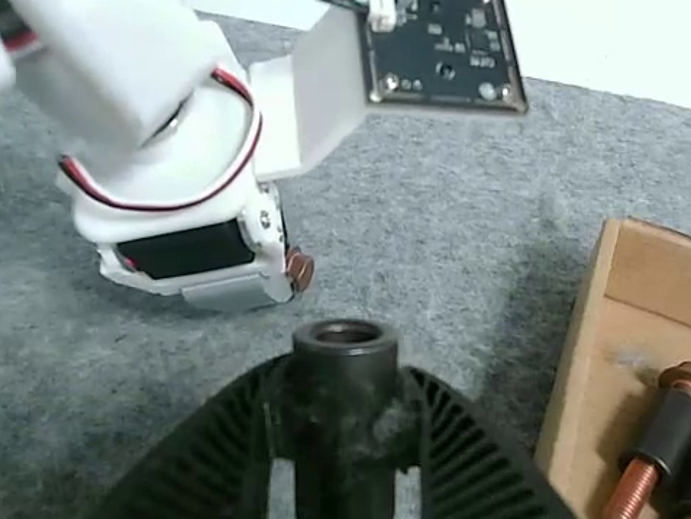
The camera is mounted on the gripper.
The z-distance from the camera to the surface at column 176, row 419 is 215 millimeters.
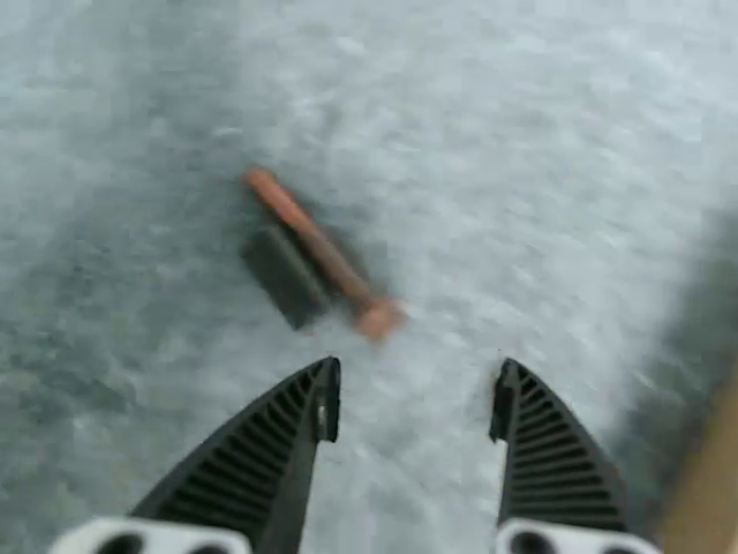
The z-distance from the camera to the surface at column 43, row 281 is 183 millimeters.
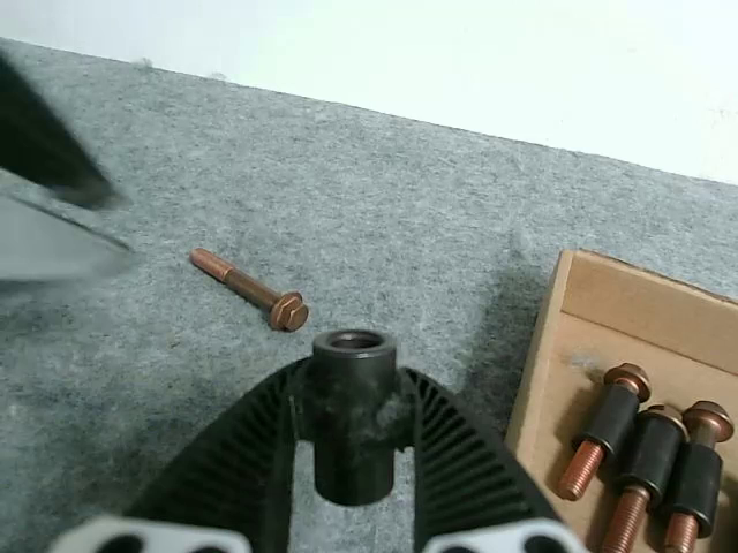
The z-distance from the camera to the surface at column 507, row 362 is 254 millimeters.
